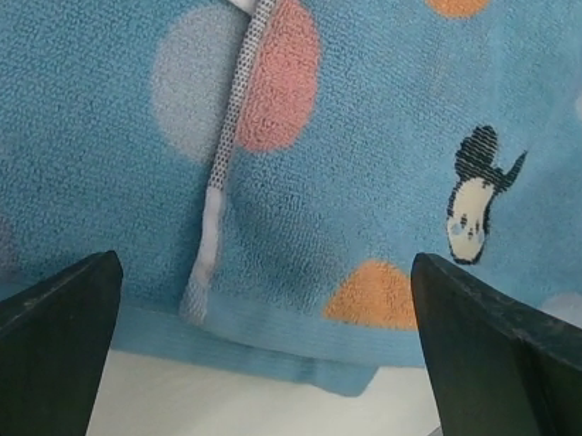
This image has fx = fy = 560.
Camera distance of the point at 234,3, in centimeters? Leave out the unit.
16.0

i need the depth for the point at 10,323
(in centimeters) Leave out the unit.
9.5

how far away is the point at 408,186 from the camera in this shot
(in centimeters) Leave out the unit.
20.7

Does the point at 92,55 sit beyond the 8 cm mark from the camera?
yes

